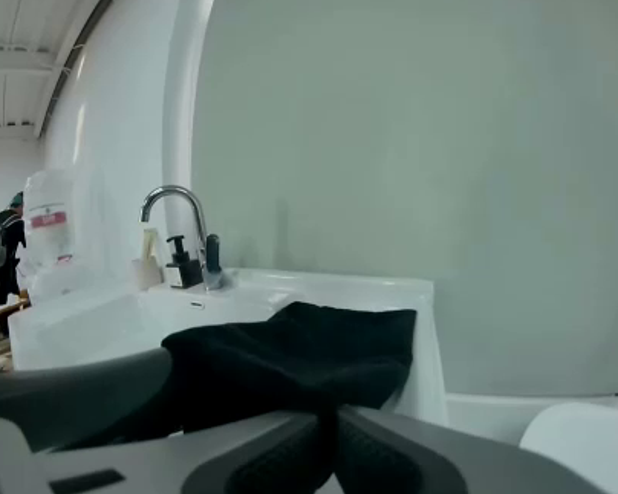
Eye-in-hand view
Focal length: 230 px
What's the depth to the spot at 438,233, in centimetres? A rough figure will do. Answer in a sentence.

I'd estimate 50 cm.

Is the spot at 259,234 more distant from the camera than 94 cm? Return a boolean.

false

Could you work out the distance between the spot at 282,162 and the spot at 363,208, in centimetres? A rough figure will do. Tell me briefly.

Roughly 27 cm in a straight line.

the depth at the spot at 211,113, in centimetres? A rough figure will do. Tell me briefly.

Close to 78 cm.

I want to know how far the spot at 455,205 is from the camera. In centimetres, please. A rough figure will do. Tell me briefly.

About 48 cm.

Need to know the nearer one: the spot at 282,162 or the spot at 430,285. Tell me briefly.

The spot at 430,285, by the look of it.

I'd like the distance from the camera to the spot at 363,208. In centimetres, please. A rough figure will do. Tell me briefly.

58 cm, roughly.

How far is it from the spot at 438,233 over to the spot at 259,234, in centimetres? A rough figure will do. Tell me briefly.

Approximately 51 cm.

